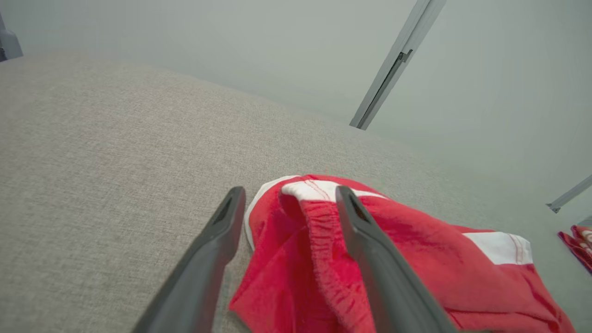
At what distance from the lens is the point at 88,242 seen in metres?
0.13

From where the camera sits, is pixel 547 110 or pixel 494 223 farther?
pixel 547 110

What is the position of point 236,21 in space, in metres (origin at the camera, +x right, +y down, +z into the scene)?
(-0.143, -0.376, 0.543)

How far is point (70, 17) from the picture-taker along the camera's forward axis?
51.8cm

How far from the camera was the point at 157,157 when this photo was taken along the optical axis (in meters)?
0.20

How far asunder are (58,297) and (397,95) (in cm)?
77.8

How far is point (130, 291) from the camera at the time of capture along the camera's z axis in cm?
12.2

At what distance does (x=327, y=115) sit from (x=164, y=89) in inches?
19.74

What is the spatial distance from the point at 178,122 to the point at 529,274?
0.41 m

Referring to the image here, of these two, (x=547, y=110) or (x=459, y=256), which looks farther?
(x=547, y=110)

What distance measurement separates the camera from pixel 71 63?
28.0cm

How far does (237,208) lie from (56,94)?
0.28 metres

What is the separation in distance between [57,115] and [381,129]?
75.6cm

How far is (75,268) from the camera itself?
121 millimetres

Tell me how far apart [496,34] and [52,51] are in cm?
92.7

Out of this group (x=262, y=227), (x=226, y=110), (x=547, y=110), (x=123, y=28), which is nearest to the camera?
(x=262, y=227)

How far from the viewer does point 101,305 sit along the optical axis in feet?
0.37

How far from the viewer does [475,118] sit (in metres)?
0.71

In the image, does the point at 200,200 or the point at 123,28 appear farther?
the point at 123,28

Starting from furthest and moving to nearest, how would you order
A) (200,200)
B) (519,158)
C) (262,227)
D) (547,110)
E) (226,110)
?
(519,158), (547,110), (226,110), (200,200), (262,227)

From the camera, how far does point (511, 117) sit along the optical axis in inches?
27.73

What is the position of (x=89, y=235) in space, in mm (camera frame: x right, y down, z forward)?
(-127, 37, 135)

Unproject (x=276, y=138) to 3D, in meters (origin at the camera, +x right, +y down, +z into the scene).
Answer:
(-0.023, -0.046, 0.280)
